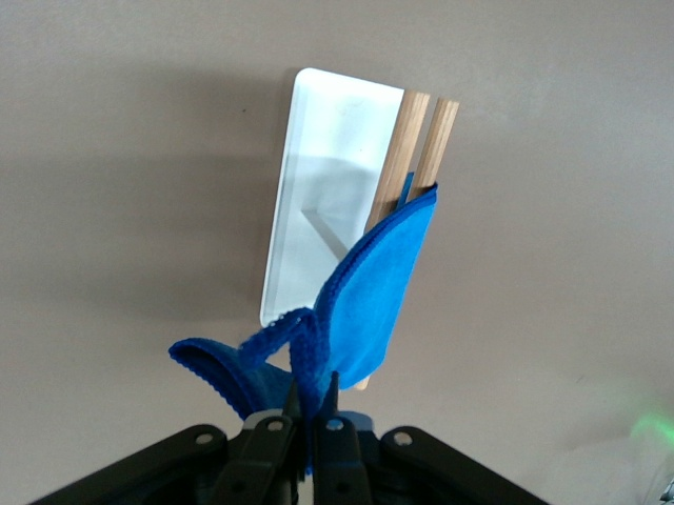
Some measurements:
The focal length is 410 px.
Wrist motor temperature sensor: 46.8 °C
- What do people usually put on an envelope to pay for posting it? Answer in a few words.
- A postage stamp
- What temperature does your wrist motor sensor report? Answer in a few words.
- 46.8 °C
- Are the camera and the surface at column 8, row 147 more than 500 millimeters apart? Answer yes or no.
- No.
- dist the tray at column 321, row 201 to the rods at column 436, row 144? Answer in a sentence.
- The distance is about 134 millimeters.
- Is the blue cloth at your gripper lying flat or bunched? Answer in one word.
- Bunched
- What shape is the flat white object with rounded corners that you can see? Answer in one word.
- Rectangular
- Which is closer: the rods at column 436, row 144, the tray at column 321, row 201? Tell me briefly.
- The rods, it seems.
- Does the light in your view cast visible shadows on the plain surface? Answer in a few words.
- Yes, soft dark shadows
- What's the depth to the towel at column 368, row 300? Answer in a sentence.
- It's about 254 millimeters away.
